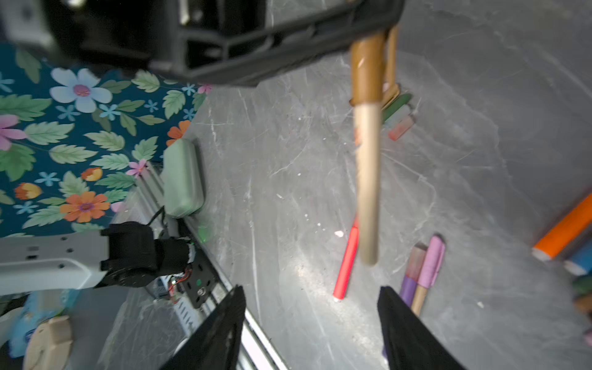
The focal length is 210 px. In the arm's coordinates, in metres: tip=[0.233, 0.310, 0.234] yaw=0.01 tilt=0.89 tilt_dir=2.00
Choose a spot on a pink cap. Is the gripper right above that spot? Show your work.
Pink cap: at (432, 262)
Going straight down, the gripper lands at: (380, 266)
Error right in the picture: about 0.062 m
Error up in the picture: about 0.006 m
Picture right, in the arm's axes = (cos(yaw), sin(yaw)) = (cos(0.01), sin(0.01)) = (1.000, 0.010)
Picture up, in the arm's axes = (-sin(yaw), cos(yaw)) = (-0.010, 1.000)
Move = error right * picture right + error up * picture up = 0.062 * (1.000, 0.010) + 0.006 * (-0.010, 1.000) = (0.062, 0.007) m
New position = tip + move = (0.233, 0.310) + (0.062, 0.007) = (0.295, 0.317) m
Distance to move = sqrt(0.062^2 + 0.007^2) = 0.062 m
Lined up (within 0.02 m)? 0.062 >= 0.02, so no
